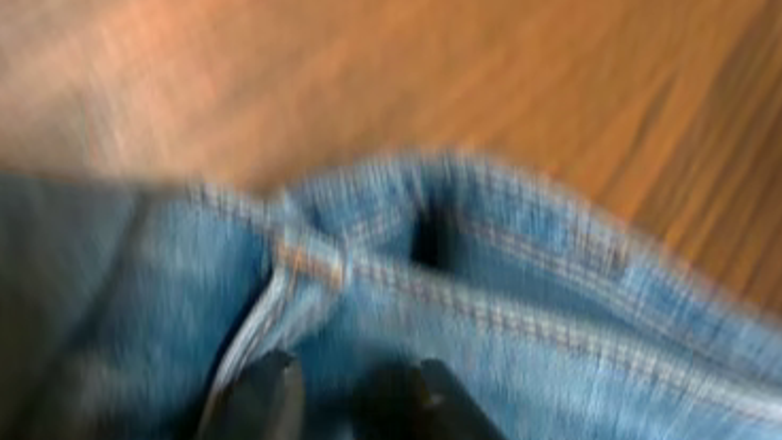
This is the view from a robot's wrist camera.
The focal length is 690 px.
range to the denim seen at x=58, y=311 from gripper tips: 1.8 inches
